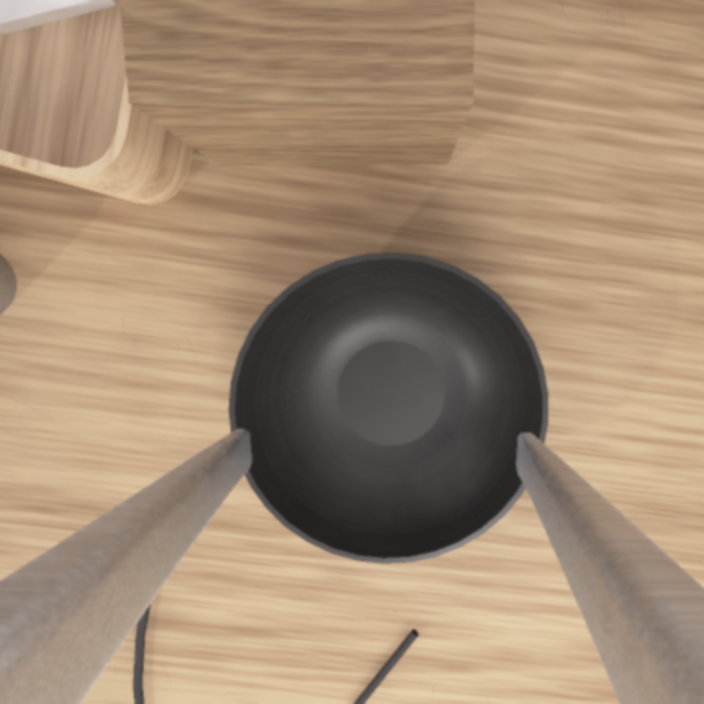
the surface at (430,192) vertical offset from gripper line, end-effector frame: Up: 94 mm
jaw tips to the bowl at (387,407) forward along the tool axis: 118 mm
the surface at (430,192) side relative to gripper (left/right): Right
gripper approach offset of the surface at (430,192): 134 mm
